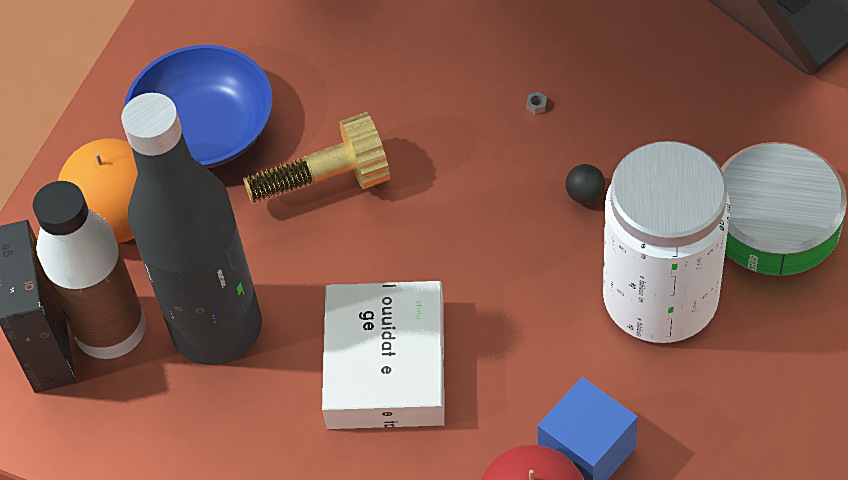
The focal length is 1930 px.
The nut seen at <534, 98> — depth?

1.32m

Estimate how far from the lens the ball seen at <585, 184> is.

1.25m

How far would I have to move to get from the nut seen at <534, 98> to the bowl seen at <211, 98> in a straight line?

0.22m

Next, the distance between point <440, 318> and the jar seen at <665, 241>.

0.16m

